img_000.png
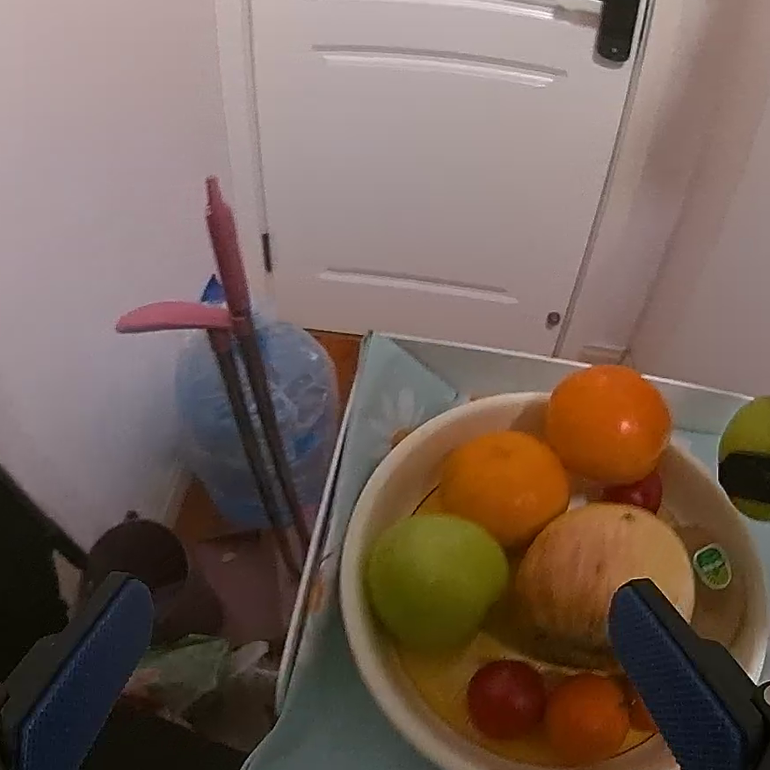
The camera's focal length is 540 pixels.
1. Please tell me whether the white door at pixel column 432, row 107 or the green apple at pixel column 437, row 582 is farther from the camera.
the white door
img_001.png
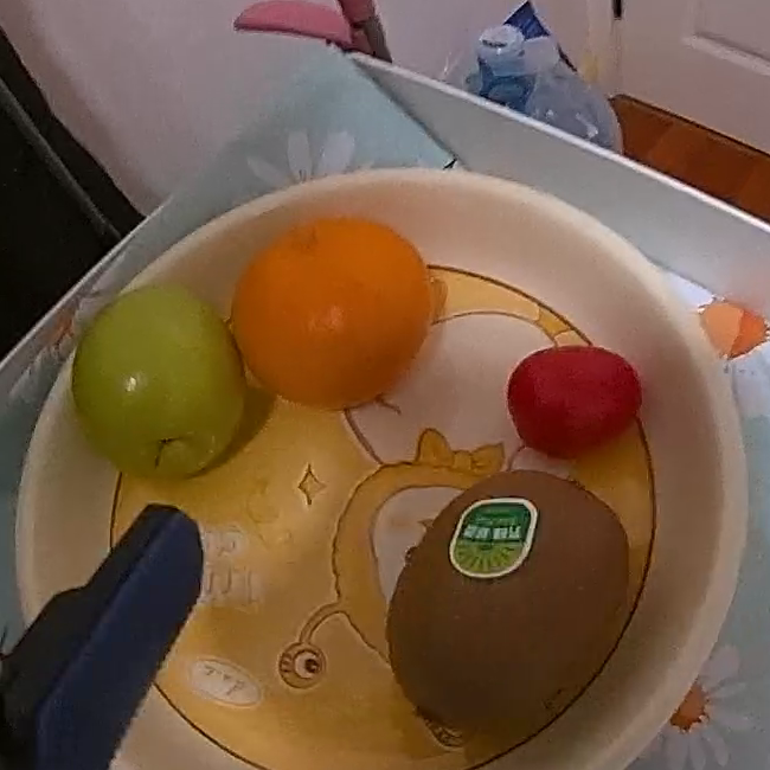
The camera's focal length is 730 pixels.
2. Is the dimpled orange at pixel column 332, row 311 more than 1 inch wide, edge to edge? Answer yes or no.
yes
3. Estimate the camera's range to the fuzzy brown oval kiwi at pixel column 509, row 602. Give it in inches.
~5.5 inches
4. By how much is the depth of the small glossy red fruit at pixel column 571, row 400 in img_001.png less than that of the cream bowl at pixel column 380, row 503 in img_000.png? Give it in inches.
1.9 inches
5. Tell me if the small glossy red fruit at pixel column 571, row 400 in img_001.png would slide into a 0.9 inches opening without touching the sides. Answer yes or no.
no
